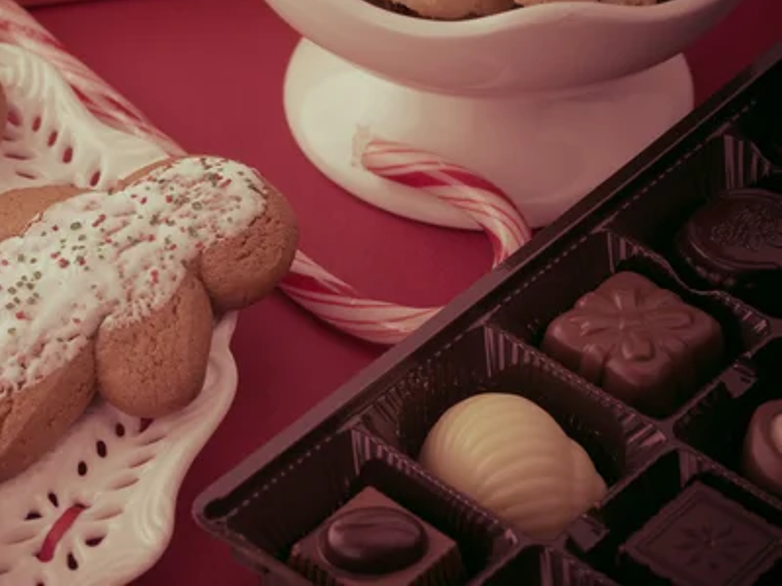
Give me the width of the dark chocolate truffle located at (638, 342), please. Give it in centimeters.
=> around 2.9 cm
closer one? the chocolate truffle located at (513, 463) / the red and white striped candy cane located at (376, 159)
=> the chocolate truffle
Camera-to-dark chocolate truffle located at (638, 342) range in centimeters?
=> around 42.7 cm
